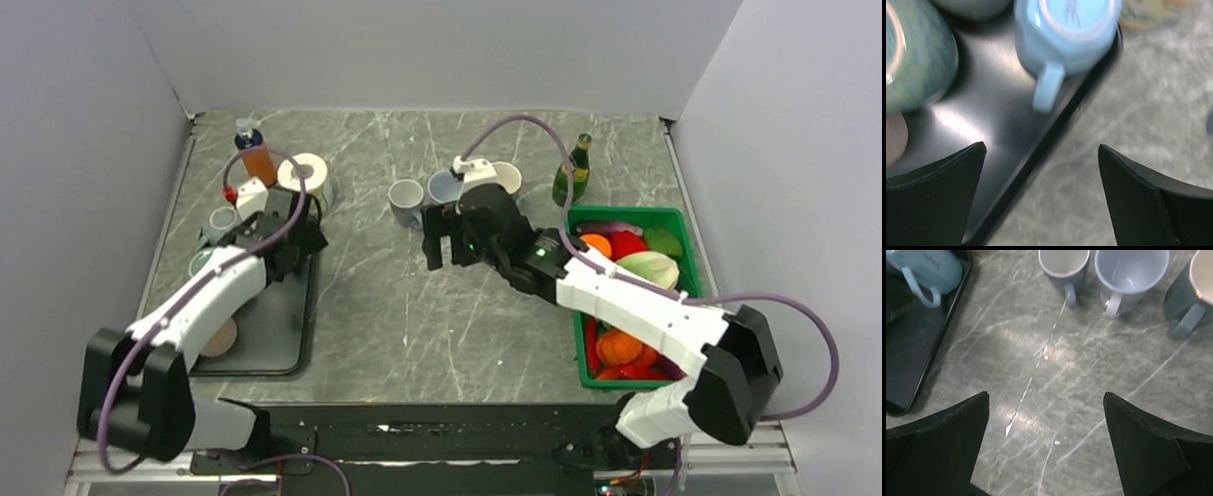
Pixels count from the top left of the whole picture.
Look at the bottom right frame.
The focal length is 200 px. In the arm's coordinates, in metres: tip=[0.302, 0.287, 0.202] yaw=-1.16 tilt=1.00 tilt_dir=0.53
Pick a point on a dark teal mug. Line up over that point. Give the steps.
Dark teal mug: pixel (1192, 286)
Where the gripper would land: (1073, 396)
Gap right in the picture ~ 0.139 m
Gap up in the picture ~ 0.115 m
Picture right, in the arm's axes = (cos(yaw), sin(yaw)) = (cos(-1.16), sin(-1.16)) = (0.399, -0.917)
Picture up, in the arm's axes = (-sin(yaw), cos(yaw)) = (0.917, 0.399)
Move = gap right * picture right + gap up * picture up = 0.139 * (0.399, -0.917) + 0.115 * (0.917, 0.399) = (0.161, -0.082) m
Goal = tip + move = (0.302, 0.287) + (0.161, -0.082) = (0.463, 0.205) m
Distance to move = sqrt(0.161**2 + (-0.082)**2) = 0.181 m
Lined up already (within 0.02 m)? 0.181 >= 0.02, so no
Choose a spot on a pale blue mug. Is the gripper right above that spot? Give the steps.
Pale blue mug: pixel (1131, 273)
Where the gripper would land: (1073, 396)
Gap right in the picture ~ 0.091 m
Gap up in the picture ~ 0.177 m
Picture right, in the arm's axes = (cos(yaw), sin(yaw)) = (cos(-1.16), sin(-1.16)) = (0.399, -0.917)
Picture up, in the arm's axes = (-sin(yaw), cos(yaw)) = (0.917, 0.399)
Move = gap right * picture right + gap up * picture up = 0.091 * (0.399, -0.917) + 0.177 * (0.917, 0.399) = (0.199, -0.013) m
Goal = tip + move = (0.302, 0.287) + (0.199, -0.013) = (0.501, 0.274) m
Distance to move = sqrt(0.199**2 + (-0.013)**2) = 0.199 m
Lined up (within 0.02 m)? 0.199 >= 0.02, so no
